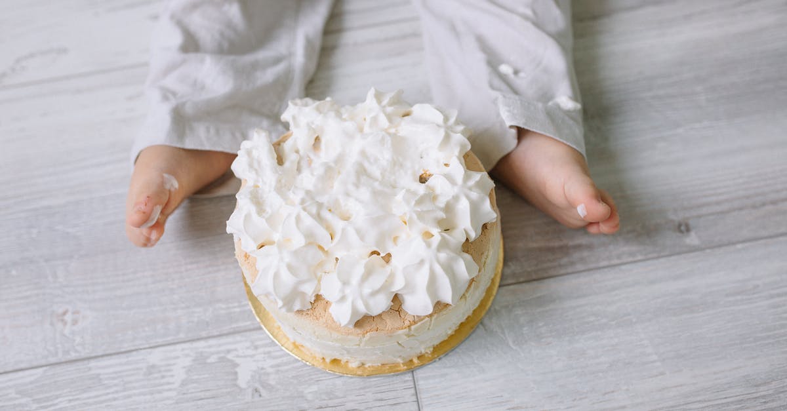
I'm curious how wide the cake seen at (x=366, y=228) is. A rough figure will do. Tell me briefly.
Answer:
The span of the cake seen at (x=366, y=228) from edge to edge is 18 cm.
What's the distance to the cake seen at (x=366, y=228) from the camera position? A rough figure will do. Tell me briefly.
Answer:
Looking through the camera, the cake seen at (x=366, y=228) is about 52 cm away.
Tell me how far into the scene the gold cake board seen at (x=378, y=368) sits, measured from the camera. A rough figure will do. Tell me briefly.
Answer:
The camera is separated from the gold cake board seen at (x=378, y=368) by 59 cm.
